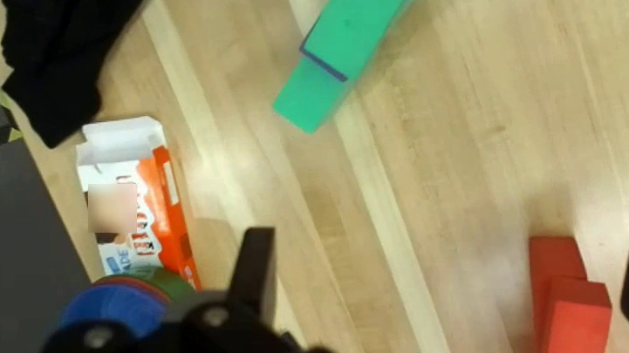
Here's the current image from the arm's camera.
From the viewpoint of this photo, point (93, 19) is 528 mm away.
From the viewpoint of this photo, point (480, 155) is 521 mm away.
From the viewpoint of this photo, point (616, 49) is 469 mm away.
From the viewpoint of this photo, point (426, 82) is 517 mm away.
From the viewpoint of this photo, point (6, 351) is 2191 mm away.
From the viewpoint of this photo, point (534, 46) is 485 mm away.
